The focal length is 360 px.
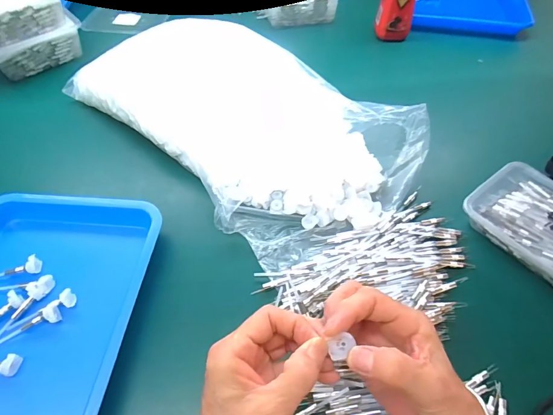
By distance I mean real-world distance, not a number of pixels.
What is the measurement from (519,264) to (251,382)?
34.6 centimetres

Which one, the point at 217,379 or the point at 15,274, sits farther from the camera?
the point at 15,274

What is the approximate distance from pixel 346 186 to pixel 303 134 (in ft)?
0.371

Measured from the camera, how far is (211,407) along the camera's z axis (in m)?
0.213

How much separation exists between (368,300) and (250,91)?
392mm

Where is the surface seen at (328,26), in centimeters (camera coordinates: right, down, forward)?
(11.3, -39.0, 77.3)

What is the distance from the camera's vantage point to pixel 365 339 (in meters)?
0.272

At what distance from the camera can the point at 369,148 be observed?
497mm

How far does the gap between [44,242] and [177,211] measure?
165mm

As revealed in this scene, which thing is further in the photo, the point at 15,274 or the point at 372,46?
the point at 372,46

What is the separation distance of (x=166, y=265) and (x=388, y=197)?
11.23 inches

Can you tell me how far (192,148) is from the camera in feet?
1.624

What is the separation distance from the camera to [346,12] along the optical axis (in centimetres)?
75.7

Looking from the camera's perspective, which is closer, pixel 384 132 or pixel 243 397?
pixel 243 397

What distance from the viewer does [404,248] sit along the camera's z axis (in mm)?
405

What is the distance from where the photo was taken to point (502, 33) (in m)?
0.767

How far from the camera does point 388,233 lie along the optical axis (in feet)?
1.380

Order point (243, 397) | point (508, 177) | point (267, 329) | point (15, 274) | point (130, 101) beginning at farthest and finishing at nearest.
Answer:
point (130, 101), point (508, 177), point (15, 274), point (267, 329), point (243, 397)

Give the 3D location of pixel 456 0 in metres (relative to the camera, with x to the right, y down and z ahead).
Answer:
(0.415, -0.477, 0.827)

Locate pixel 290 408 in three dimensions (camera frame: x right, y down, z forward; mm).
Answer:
(8, 117, 207)

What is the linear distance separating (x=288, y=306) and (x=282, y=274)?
0.135ft

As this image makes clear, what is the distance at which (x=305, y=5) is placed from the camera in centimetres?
72.6

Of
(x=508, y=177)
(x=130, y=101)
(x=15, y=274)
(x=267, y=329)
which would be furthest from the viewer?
(x=130, y=101)
